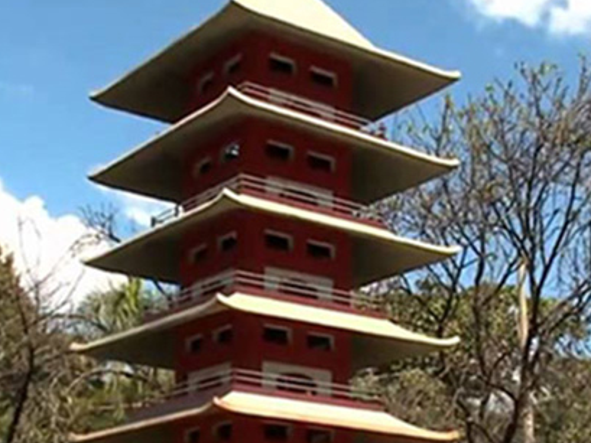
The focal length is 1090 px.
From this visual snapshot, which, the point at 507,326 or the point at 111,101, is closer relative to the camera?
the point at 111,101

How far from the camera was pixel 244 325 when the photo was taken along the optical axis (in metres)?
23.2

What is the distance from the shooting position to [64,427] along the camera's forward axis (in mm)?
28680

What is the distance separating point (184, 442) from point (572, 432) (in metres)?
19.3

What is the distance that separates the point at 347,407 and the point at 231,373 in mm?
2748

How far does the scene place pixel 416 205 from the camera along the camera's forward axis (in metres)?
30.6

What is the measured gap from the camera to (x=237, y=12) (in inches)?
954

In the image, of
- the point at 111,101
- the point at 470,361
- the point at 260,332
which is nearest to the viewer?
the point at 260,332

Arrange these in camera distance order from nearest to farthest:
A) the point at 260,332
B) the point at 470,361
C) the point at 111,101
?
the point at 260,332, the point at 111,101, the point at 470,361

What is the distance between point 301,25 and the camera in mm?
24920

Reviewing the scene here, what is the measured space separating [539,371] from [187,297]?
11.0m

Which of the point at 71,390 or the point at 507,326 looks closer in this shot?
the point at 71,390

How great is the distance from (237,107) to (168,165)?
452 cm

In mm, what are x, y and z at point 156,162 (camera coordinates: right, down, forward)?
(-3443, -1465, 27069)

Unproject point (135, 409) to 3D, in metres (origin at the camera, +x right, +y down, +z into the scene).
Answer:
(-3.85, 4.50, 25.83)

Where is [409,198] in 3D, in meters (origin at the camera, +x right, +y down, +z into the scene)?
(3.19, -0.64, 30.61)

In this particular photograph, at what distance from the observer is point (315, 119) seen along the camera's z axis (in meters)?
24.5

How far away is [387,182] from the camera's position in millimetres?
27378

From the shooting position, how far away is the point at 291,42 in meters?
25.7

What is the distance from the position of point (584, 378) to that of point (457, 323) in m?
4.57

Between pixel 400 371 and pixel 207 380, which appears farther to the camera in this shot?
pixel 400 371

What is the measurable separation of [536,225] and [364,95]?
18.6 feet

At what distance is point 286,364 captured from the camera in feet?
77.2
